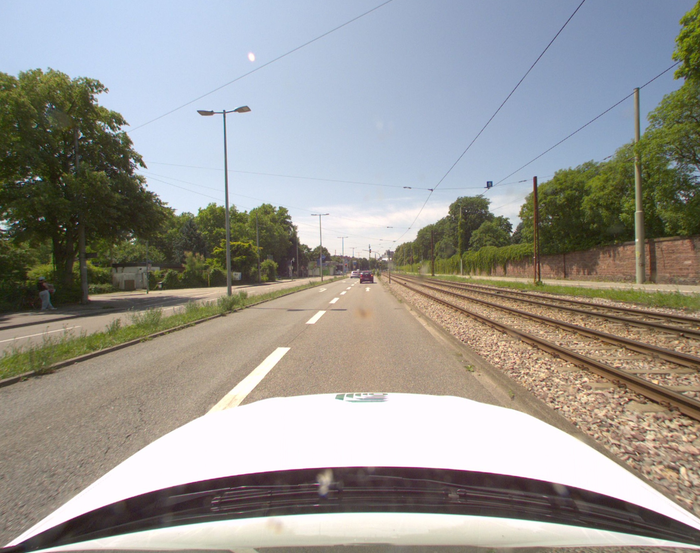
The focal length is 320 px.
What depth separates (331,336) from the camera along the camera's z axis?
7386mm

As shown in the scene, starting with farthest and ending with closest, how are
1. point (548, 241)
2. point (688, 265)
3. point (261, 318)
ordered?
1. point (548, 241)
2. point (688, 265)
3. point (261, 318)

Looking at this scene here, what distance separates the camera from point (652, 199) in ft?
54.6

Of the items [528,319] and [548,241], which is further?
[548,241]

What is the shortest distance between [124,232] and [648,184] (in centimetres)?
3448

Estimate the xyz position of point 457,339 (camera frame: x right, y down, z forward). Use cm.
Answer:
(211, 122, 629)

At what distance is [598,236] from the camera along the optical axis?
20.9 metres

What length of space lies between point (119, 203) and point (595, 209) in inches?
1163

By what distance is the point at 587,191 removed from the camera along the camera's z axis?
20.9 meters

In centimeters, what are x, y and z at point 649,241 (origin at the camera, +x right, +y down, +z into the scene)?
(1606, -186, 1689)

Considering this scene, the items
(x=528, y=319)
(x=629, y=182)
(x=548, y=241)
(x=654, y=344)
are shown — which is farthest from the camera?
(x=548, y=241)

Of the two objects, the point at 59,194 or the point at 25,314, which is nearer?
the point at 25,314

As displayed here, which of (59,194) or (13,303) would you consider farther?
(59,194)

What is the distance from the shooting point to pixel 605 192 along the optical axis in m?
18.7

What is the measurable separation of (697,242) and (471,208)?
44.7 m

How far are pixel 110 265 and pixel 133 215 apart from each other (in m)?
25.6

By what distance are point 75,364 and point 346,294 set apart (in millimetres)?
15045

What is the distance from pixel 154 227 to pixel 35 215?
6179 millimetres

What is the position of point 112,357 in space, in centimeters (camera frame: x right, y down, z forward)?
(-437, 146, 607)

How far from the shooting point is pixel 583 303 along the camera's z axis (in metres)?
11.3

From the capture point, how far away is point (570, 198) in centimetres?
2121

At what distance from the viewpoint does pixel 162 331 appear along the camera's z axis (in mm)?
8173

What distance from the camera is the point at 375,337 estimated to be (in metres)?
7.13
